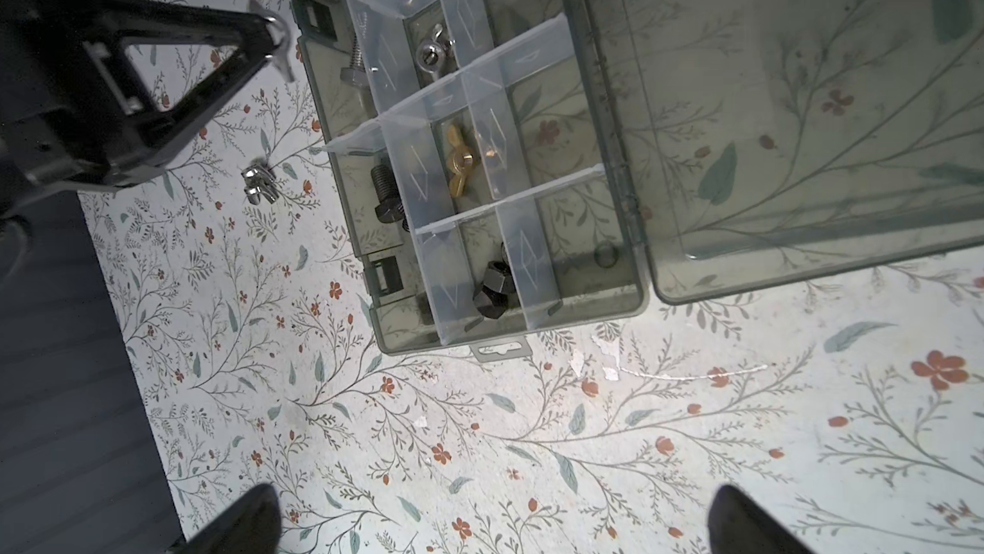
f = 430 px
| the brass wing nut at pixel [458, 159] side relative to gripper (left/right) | Left |
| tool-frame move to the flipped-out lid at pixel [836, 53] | 0.170 meters to the right / 0.077 meters up / 0.169 meters forward |
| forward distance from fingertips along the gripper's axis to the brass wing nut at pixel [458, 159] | 0.239 meters |
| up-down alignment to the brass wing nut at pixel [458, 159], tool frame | 0.011 meters up |
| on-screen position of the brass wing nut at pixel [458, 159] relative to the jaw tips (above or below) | Above |
